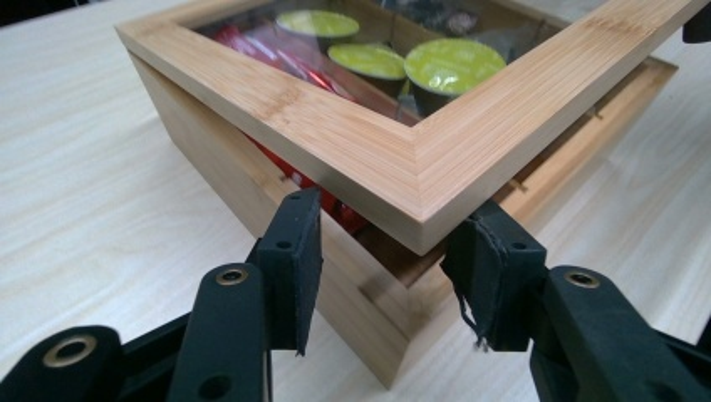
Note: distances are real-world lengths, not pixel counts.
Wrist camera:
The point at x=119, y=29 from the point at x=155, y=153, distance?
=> 0.085 meters
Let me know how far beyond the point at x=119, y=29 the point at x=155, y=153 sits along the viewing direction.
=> 0.056 meters
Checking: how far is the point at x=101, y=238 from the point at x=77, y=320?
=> 0.051 meters
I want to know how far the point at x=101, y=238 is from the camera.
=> 0.218 meters
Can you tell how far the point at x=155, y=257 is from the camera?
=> 0.210 meters
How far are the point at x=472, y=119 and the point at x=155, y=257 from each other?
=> 0.194 meters
